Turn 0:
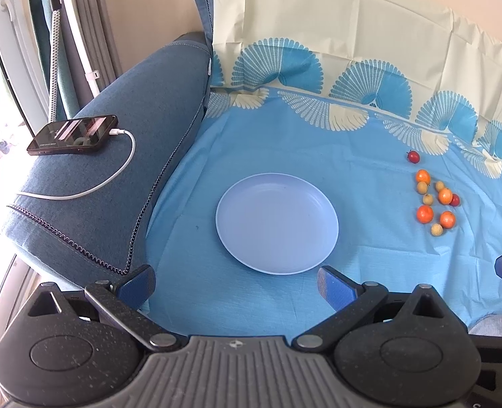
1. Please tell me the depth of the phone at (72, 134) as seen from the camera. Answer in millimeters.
approx. 287 mm
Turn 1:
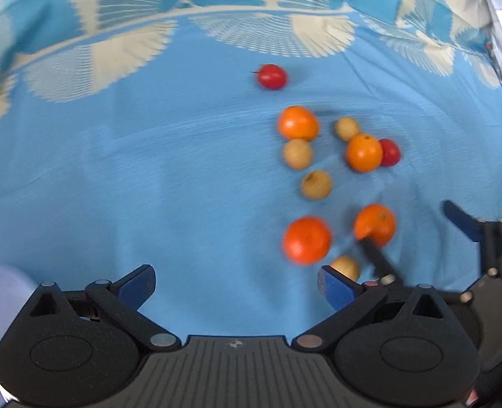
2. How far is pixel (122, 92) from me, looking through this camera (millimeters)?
approx. 243 mm
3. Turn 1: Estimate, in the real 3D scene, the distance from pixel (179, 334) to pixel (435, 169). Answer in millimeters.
approx. 311 mm
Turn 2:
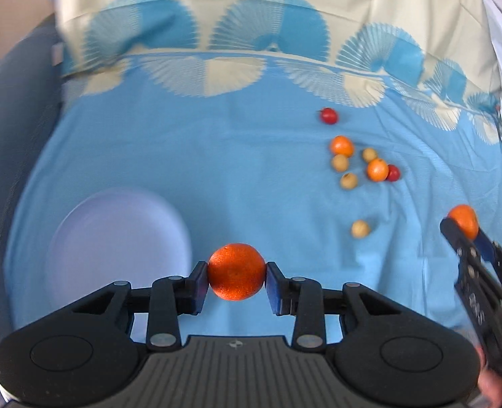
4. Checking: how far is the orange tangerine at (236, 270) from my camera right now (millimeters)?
approx. 127 mm
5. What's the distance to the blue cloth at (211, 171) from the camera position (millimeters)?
approx. 355 mm
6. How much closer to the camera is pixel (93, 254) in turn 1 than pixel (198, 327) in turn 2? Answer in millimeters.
78 mm
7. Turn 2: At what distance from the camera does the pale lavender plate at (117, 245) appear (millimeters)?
approx. 283 mm
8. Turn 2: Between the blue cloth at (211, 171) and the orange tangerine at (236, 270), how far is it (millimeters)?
approx. 248 mm
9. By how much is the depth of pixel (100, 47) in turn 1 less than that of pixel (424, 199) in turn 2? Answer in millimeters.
108 mm
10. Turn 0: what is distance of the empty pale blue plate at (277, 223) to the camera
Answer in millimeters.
approx. 405 mm
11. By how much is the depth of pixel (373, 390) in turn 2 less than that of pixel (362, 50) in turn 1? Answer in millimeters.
260 mm
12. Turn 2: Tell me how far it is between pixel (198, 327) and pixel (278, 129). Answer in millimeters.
approx. 321 mm
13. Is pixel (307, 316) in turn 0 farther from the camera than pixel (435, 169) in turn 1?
yes
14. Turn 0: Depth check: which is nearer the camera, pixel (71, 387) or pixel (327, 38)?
pixel (71, 387)
